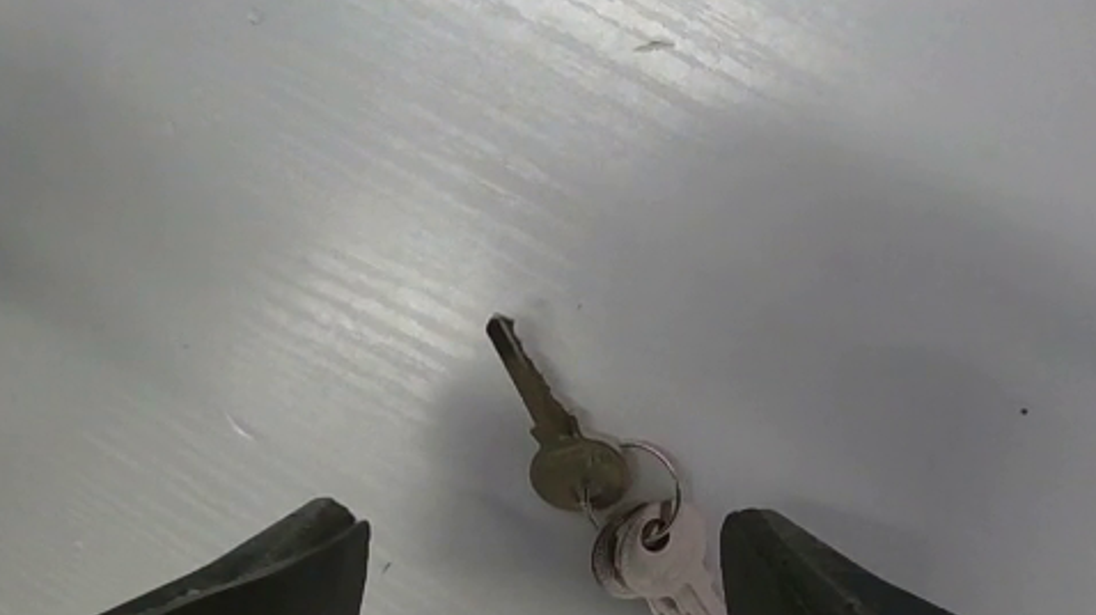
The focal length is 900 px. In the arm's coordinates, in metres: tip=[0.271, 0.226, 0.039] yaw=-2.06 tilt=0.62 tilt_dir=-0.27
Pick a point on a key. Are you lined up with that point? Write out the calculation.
Key: at (576, 466)
Spot straight below the gripper: (560, 474)
Offset right in the image ≈ 0.004 m
Offset up in the image ≈ 0.002 m
Image right, in the arm's axes = (cos(yaw), sin(yaw)) = (cos(-2.06), sin(-2.06)) = (-0.470, -0.883)
Image up, in the arm's axes = (-sin(yaw), cos(yaw)) = (0.883, -0.470)
Move = offset right * image right + offset up * image up = 0.004 * (-0.470, -0.883) + 0.002 * (0.883, -0.470) = (0.000, -0.004) m
Target = tip + move = (0.271, 0.226) + (0.000, -0.004) = (0.271, 0.222) m
Length of the move = sqrt(0.000^2 + (-0.004)^2) = 0.004 m
Lined up (within 0.02 m)? 0.004 < 0.02, so yes
